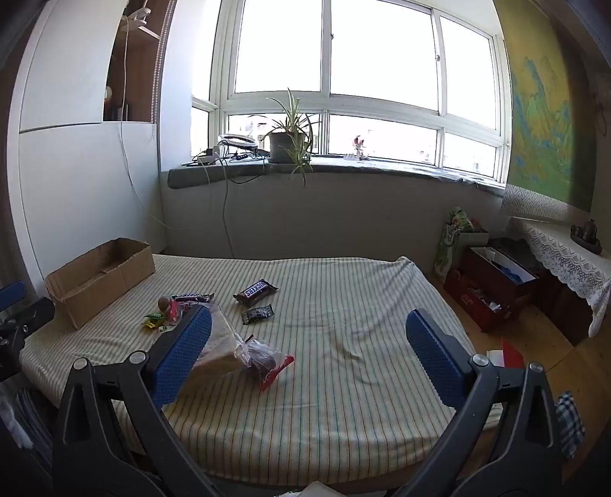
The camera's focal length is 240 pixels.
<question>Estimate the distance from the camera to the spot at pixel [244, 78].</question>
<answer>Approx. 50.7in</answer>
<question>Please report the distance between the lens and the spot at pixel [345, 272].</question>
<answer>Approx. 19.0in</answer>
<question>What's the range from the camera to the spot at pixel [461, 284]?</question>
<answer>Approx. 29.6in</answer>
